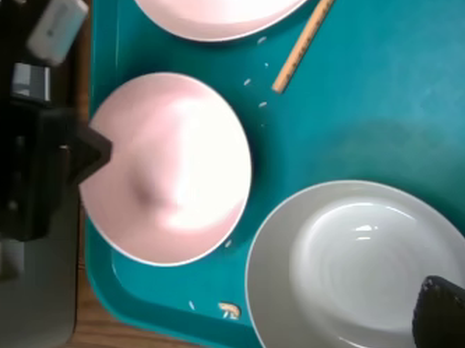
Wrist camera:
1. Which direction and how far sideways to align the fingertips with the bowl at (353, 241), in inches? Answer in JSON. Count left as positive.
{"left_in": -3.7}
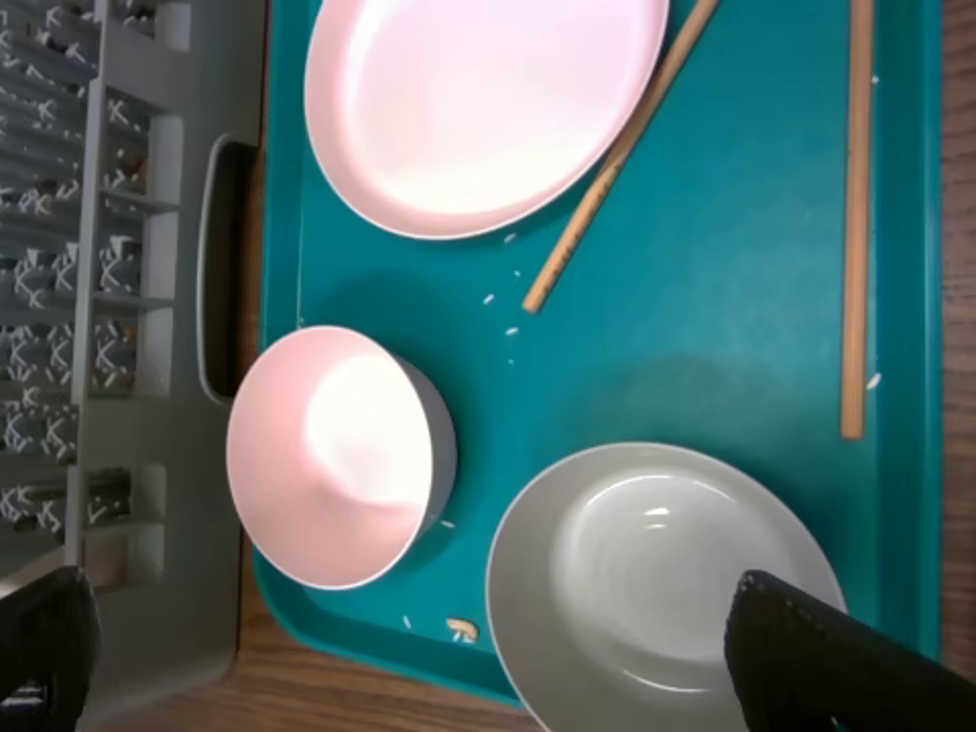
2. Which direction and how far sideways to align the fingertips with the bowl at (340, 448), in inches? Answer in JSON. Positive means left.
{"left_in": 1.5}
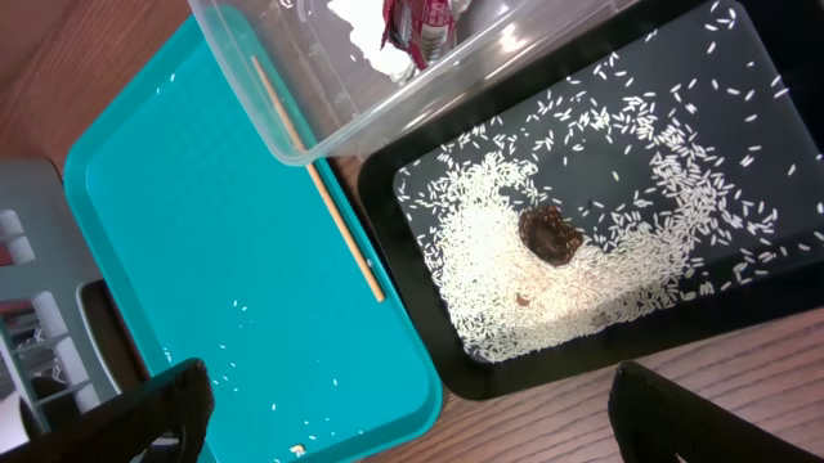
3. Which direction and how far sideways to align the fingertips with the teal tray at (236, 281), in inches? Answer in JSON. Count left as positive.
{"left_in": 6.6}
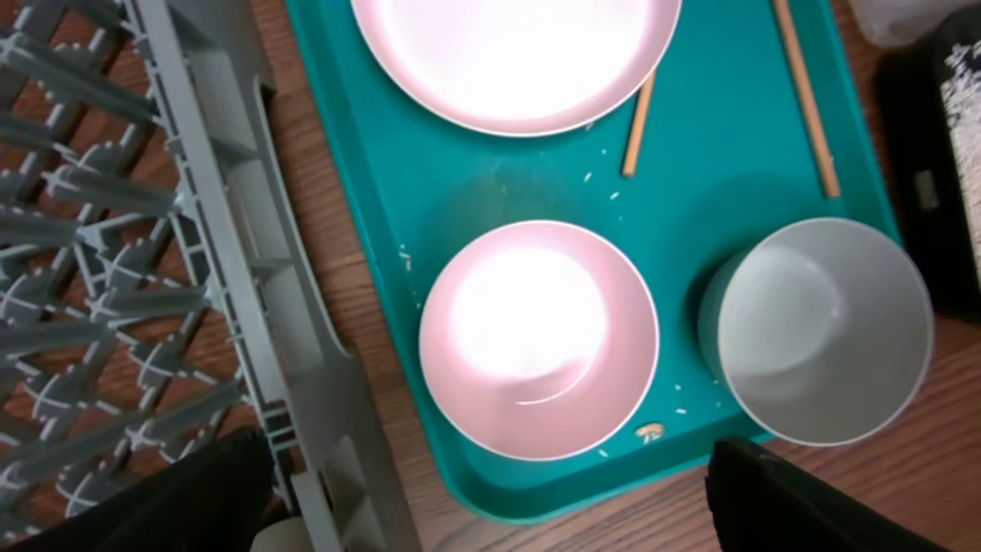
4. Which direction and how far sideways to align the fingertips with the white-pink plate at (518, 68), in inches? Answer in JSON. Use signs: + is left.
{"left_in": -0.6}
